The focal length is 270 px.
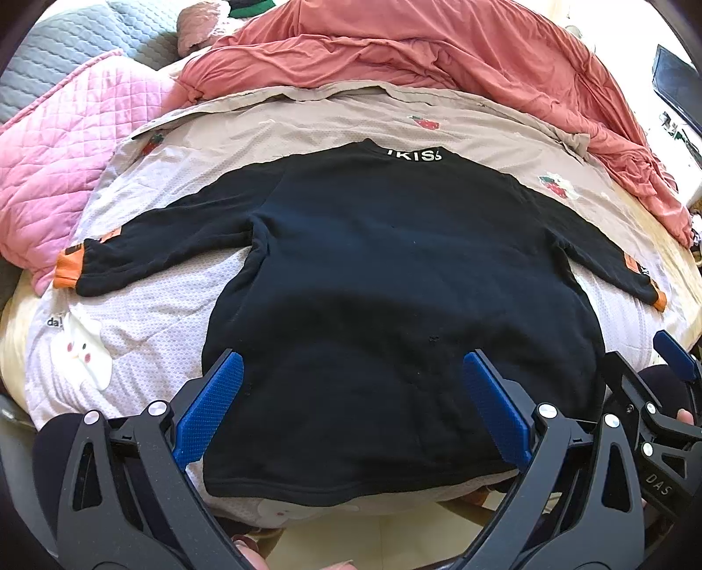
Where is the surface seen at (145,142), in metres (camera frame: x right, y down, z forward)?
(-0.426, -0.287, 0.387)

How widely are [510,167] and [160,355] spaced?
23.05 inches

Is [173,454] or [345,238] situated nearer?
[173,454]

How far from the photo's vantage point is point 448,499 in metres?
0.163

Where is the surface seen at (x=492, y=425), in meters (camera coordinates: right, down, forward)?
(0.053, 0.054, 0.080)

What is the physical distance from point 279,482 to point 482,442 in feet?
0.533

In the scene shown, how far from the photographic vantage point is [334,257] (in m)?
0.258

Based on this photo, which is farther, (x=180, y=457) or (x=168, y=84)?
(x=168, y=84)

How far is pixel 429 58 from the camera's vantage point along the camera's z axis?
501 mm

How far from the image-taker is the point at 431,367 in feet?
0.664

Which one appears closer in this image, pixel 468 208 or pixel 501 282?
pixel 501 282

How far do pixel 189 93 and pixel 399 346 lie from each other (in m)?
0.836

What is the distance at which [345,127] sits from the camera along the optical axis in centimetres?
43.3

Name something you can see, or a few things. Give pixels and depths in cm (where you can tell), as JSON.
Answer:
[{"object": "beige sheet", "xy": [306, 127], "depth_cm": 42.7}, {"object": "red duvet", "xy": [438, 52]}, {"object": "pink quilt", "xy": [57, 166]}]

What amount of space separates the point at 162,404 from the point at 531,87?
37.69 inches

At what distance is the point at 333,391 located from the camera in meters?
0.193

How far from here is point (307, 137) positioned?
407 millimetres

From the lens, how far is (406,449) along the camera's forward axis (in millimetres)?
172
